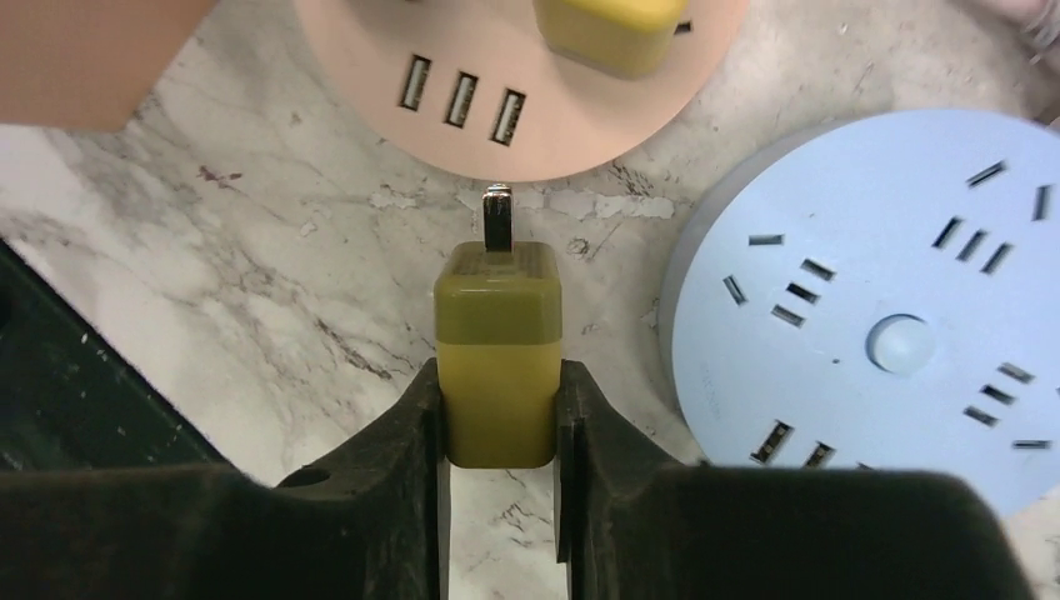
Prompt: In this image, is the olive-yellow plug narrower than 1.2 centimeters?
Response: nope

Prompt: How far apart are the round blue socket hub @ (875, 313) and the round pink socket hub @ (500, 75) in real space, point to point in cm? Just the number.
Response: 10.5

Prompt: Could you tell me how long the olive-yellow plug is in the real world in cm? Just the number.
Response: 6.3

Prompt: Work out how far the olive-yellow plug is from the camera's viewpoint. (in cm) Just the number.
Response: 11.1

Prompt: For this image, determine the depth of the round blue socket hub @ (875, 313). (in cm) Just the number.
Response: 12.8

